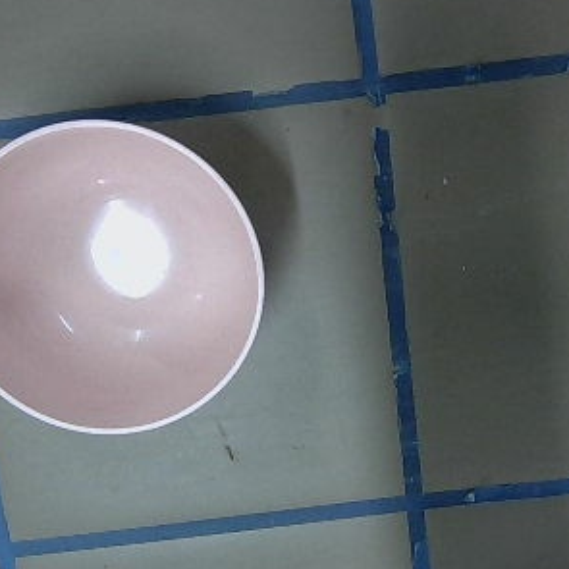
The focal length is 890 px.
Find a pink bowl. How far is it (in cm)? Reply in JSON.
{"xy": [103, 269], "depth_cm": 47.2}
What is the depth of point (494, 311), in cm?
49.0
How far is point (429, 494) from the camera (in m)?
0.512
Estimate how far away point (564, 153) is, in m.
0.473
